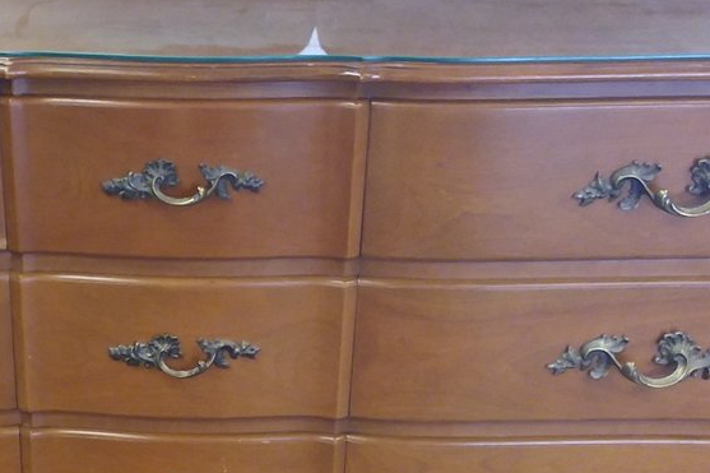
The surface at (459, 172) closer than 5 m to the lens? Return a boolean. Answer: True
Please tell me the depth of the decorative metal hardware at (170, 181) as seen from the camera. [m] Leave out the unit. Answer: 1.95
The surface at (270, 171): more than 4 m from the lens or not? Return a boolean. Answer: False
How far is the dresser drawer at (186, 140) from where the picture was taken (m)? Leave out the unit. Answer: 1.93
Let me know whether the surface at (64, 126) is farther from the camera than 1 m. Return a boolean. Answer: True
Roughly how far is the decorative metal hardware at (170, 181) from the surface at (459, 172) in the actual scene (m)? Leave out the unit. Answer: 0.33
